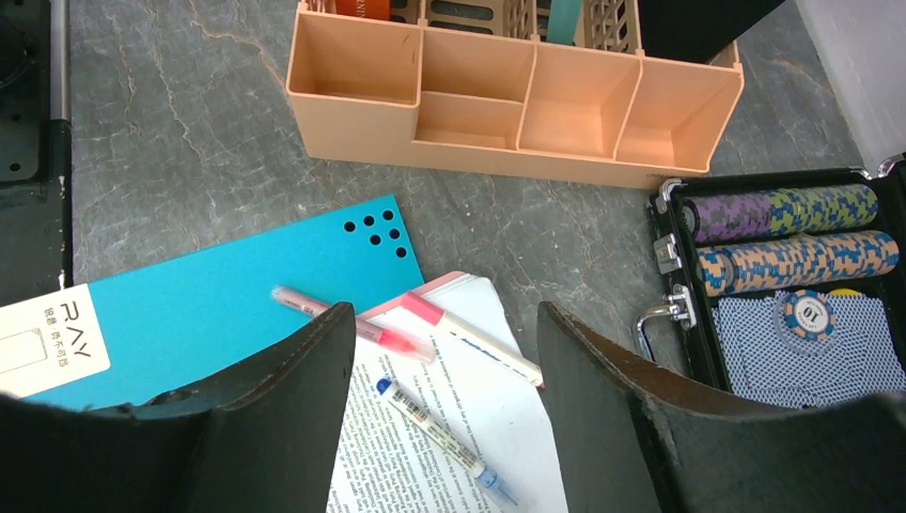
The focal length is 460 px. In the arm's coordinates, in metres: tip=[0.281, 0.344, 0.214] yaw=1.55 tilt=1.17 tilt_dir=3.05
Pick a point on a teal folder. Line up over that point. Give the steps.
Teal folder: at (190, 315)
Going straight down, the gripper lands at: (403, 353)
Gap right in the image ~ -0.144 m
Gap up in the image ~ 0.023 m
Image right, in the arm's axes = (cos(yaw), sin(yaw)) = (cos(1.55), sin(1.55)) = (0.021, 1.000)
Image up, in the arm's axes = (-sin(yaw), cos(yaw)) = (-1.000, 0.021)
Move = gap right * image right + gap up * image up = -0.144 * (0.021, 1.000) + 0.023 * (-1.000, 0.021) = (-0.026, -0.144) m
Target = tip + move = (0.281, 0.344) + (-0.026, -0.144) = (0.255, 0.200) m
Length of the move = sqrt((-0.026)**2 + (-0.144)**2) = 0.146 m
Lined up before moving (within 0.02 m)? 0.146 >= 0.02, so no
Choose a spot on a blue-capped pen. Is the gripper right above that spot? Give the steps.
Blue-capped pen: at (488, 481)
Going straight down, the gripper lands at: (403, 353)
Gap right in the image ~ 0.061 m
Gap up in the image ~ -0.084 m
Image right, in the arm's axes = (cos(yaw), sin(yaw)) = (cos(1.55), sin(1.55)) = (0.021, 1.000)
Image up, in the arm's axes = (-sin(yaw), cos(yaw)) = (-1.000, 0.021)
Move = gap right * image right + gap up * image up = 0.061 * (0.021, 1.000) + (-0.084) * (-1.000, 0.021) = (0.085, 0.059) m
Target = tip + move = (0.281, 0.344) + (0.085, 0.059) = (0.366, 0.403) m
Length of the move = sqrt(0.085**2 + 0.059**2) = 0.103 m
Lined up (within 0.02 m)? 0.103 >= 0.02, so no
